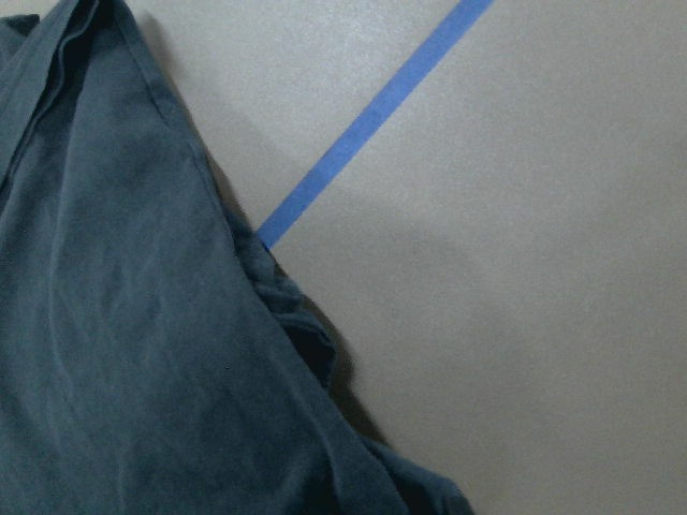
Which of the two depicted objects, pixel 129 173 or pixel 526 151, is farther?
pixel 129 173

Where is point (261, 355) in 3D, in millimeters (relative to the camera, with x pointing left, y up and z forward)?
(27, -32, 160)

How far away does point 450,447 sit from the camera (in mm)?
167

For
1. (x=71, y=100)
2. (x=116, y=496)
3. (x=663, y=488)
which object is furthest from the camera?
(x=71, y=100)

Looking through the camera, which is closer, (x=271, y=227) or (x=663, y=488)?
(x=663, y=488)

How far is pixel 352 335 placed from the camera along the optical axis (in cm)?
18.4

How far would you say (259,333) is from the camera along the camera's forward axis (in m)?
0.160

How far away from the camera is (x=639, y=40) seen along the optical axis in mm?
162

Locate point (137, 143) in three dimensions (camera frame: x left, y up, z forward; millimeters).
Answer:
(86, 47, 207)

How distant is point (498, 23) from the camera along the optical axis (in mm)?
178

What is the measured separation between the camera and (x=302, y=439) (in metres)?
0.155

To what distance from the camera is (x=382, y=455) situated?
165 millimetres

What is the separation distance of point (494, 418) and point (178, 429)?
10.7 cm

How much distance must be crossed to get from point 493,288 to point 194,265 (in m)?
0.105

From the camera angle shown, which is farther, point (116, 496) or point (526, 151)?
point (116, 496)

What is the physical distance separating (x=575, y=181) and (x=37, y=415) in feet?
0.780

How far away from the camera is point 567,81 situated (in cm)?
16.8

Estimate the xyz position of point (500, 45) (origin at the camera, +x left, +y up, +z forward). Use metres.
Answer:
(-0.056, 0.075, 0.177)

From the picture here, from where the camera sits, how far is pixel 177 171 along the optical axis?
197 millimetres

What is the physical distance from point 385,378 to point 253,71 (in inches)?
5.45

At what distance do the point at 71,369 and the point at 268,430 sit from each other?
97 mm

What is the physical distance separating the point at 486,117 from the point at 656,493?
130 millimetres

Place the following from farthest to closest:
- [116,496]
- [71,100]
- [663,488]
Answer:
1. [71,100]
2. [116,496]
3. [663,488]
